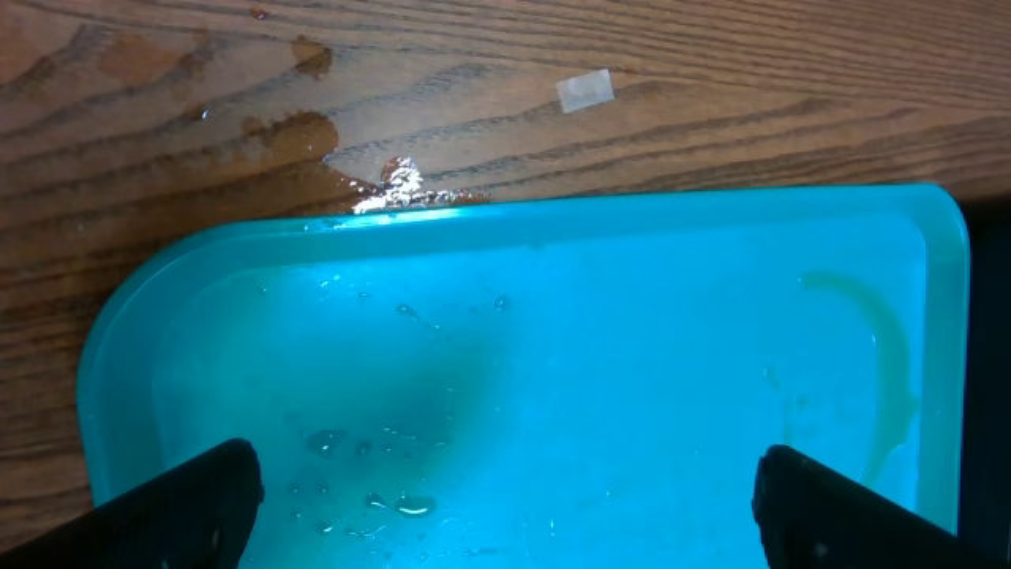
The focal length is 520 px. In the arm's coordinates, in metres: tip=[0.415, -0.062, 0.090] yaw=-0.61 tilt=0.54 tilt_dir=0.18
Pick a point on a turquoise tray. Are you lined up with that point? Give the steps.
Turquoise tray: at (511, 376)
Going straight down, the gripper lands at: (401, 359)
Offset right in the image ≈ 0.043 m
Offset up in the image ≈ -0.010 m
Image right, in the arm's axes = (cos(yaw), sin(yaw)) = (cos(-0.61), sin(-0.61)) = (0.820, -0.573)
Image up, in the arm's axes = (-sin(yaw), cos(yaw)) = (0.573, 0.820)
Move = offset right × image right + offset up × image up = 0.043 × (0.820, -0.573) + (-0.010) × (0.573, 0.820) = (0.030, -0.033) m
New position = tip + move = (0.415, -0.062) + (0.030, -0.033) = (0.445, -0.095) m
Length of the move = √(0.030² + (-0.033)²) = 0.045 m
Lined up (within 0.02 m)? 0.045 ≥ 0.02, so no
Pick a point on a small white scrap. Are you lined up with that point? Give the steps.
Small white scrap: at (585, 92)
Going straight down, the gripper lands at: (401, 359)
Offset right in the image ≈ 0.075 m
Offset up in the image ≈ 0.102 m
Image right, in the arm's axes = (cos(yaw), sin(yaw)) = (cos(-0.61), sin(-0.61)) = (0.820, -0.573)
Image up, in the arm's axes = (-sin(yaw), cos(yaw)) = (0.573, 0.820)
Move = offset right × image right + offset up × image up = 0.075 × (0.820, -0.573) + 0.102 × (0.573, 0.820) = (0.120, 0.041) m
New position = tip + move = (0.415, -0.062) + (0.120, 0.041) = (0.535, -0.021) m
Length of the move = √(0.120² + 0.041²) = 0.127 m
Lined up (within 0.02 m)? 0.127 ≥ 0.02, so no
